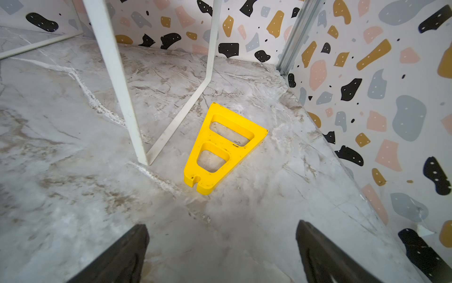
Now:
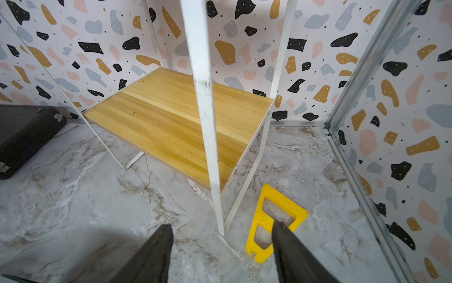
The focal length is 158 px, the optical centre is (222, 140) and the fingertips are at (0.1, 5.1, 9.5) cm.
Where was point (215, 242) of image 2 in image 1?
[130, 176]
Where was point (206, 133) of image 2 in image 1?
out of view
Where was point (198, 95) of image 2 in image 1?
out of view
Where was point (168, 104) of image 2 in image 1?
out of view
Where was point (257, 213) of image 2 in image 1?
[202, 133]
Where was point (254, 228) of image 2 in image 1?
[197, 149]
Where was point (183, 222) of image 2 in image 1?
[68, 154]
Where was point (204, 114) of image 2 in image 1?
out of view
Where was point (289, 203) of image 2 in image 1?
[246, 122]
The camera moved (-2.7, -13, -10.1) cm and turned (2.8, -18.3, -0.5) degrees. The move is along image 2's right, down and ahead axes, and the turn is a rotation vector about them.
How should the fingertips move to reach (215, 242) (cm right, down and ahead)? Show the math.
In image 1: (130, 176)
Lens distortion: small, but non-square pixels can throw off triangulation
Estimated depth ≈ 28.9 cm
Right of the camera ≈ -1.4 cm
Down from the camera ≈ 17.4 cm
Offset = (right, down, depth) − fingertips = (-1.4, 17.4, 28.9) − (0.1, 5.1, 9.5) = (-1.5, 12.3, 19.4) cm
Between the fingers? no
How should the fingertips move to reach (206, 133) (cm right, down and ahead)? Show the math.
In image 1: out of view, so can't triangulate
Estimated depth ≈ 11.5 cm
Right of the camera = (x − centre x) × depth ÷ focal length = (206 − 222) × 11.5 ÷ 158 = -1.2 cm
Down from the camera = (y − centre y) × depth ÷ focal length = (133 − 140) × 11.5 ÷ 158 = -0.5 cm
Offset = (right, down, depth) − fingertips = (-1.2, -0.5, 11.5) − (0.1, 5.1, 9.5) = (-1.3, -5.6, 2.0) cm
Between the fingers? no
